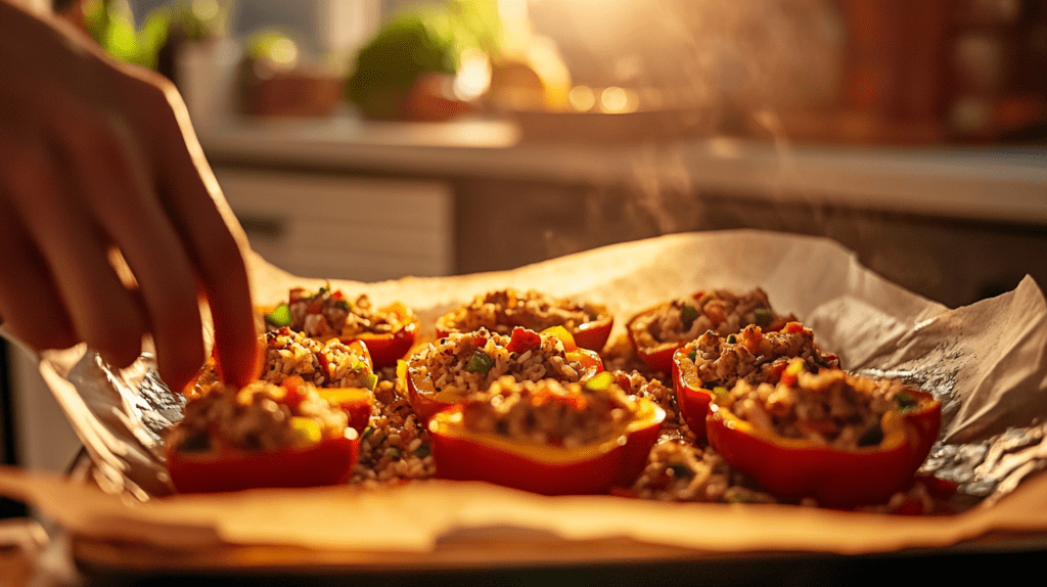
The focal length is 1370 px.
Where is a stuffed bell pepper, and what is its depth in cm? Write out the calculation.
Location: (826, 436)
Edge pixels: (707, 430), (935, 440)
Size in the image = sqrt((935 - 707)^2 + (440 - 430)^2) = 228 px
Real size ≈ 8.6 cm
Distance = focal length * real size / size in the image = 1370 * 8.6 / 228 = 51.7 cm
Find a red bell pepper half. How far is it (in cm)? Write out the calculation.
Location: (827, 461)
Edge pixels: (725, 457), (929, 451)
Size in the image = sqrt((929 - 725)^2 + (457 - 451)^2) = 204 px
Real size ≈ 7.6 cm
Distance = focal length * real size / size in the image = 1370 * 7.6 / 204 = 51.0 cm
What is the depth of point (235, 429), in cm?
49.4
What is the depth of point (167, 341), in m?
0.457
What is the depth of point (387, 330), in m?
0.675
